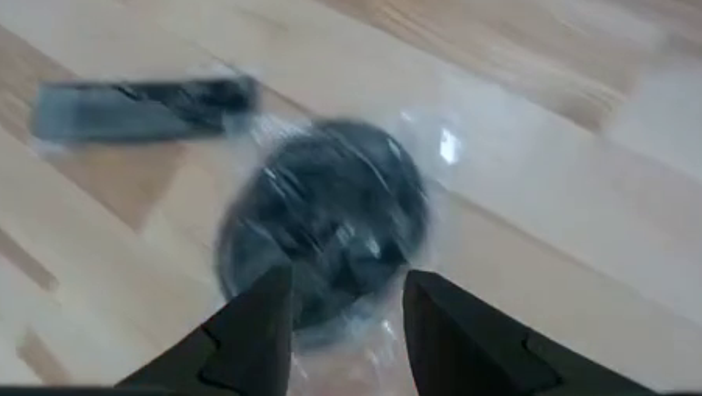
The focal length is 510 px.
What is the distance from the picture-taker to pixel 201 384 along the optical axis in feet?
0.18

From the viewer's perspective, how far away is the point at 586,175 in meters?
0.19

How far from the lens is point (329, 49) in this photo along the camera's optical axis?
22.0 cm

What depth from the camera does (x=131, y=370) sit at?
220 millimetres

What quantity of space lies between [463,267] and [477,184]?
32 millimetres

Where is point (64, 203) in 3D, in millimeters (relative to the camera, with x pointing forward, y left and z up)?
(241, 144, -3)

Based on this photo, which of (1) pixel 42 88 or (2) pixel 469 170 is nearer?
(2) pixel 469 170

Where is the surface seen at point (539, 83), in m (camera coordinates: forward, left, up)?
(0.199, -0.071, 0.043)

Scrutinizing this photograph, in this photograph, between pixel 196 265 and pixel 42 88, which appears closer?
pixel 196 265

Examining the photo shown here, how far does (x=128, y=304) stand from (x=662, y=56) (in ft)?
0.78

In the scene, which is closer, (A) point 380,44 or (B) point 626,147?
(B) point 626,147

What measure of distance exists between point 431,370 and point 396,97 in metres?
0.14

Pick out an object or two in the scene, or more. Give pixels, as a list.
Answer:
- clear packet [322, 220]

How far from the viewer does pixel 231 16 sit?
233 millimetres

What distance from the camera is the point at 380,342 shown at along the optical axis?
0.651 feet

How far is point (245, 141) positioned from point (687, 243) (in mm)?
171

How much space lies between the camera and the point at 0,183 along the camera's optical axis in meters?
0.25

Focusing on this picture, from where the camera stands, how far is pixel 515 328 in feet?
0.25
